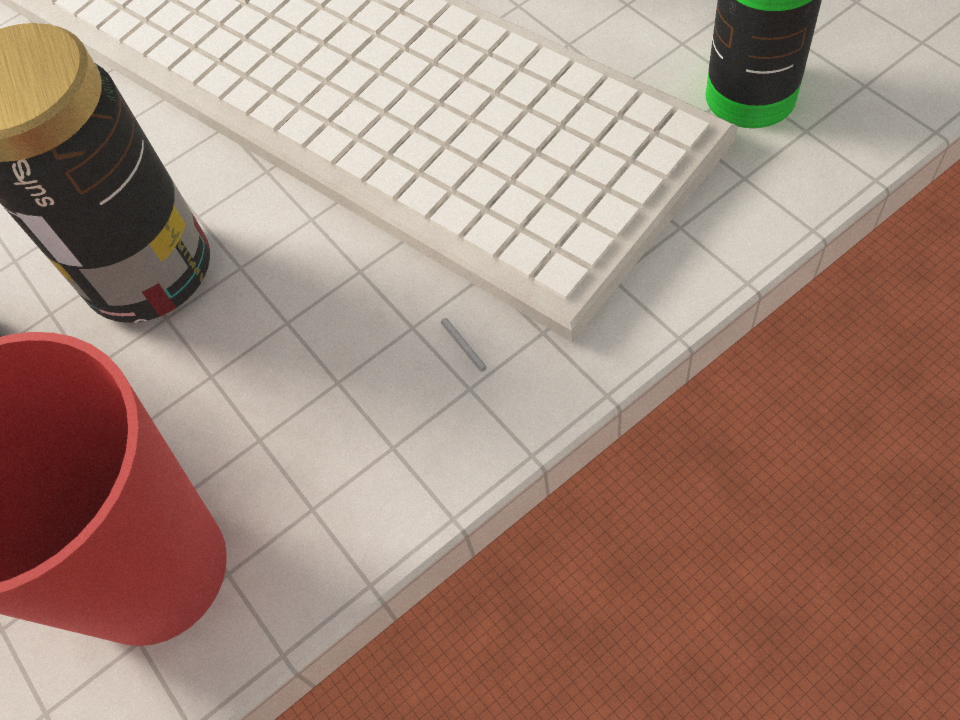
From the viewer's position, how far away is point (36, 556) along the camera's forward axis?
349 millimetres

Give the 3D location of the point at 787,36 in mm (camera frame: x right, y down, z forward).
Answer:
(128, -135, 403)

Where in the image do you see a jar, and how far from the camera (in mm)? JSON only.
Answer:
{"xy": [91, 180], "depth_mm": 355}

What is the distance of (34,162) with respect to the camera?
341 millimetres

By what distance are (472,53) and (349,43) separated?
64 mm

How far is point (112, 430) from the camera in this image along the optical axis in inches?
13.41

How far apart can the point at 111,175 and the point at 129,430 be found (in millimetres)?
126

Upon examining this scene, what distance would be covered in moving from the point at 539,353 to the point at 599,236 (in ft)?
0.184

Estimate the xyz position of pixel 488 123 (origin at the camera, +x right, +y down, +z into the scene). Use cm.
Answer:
(0.4, -11.0, 44.7)

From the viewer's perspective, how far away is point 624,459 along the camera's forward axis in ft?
4.150

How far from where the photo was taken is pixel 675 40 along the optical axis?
48.3 centimetres

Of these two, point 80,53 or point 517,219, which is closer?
point 80,53

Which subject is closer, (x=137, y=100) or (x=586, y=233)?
(x=586, y=233)

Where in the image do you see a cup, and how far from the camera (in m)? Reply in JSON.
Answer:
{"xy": [65, 480], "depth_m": 0.355}

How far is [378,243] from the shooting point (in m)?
0.442

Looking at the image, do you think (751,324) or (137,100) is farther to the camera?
(137,100)

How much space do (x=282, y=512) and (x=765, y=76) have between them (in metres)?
0.277

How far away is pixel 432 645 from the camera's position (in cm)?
117.5

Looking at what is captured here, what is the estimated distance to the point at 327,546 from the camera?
37.4 centimetres
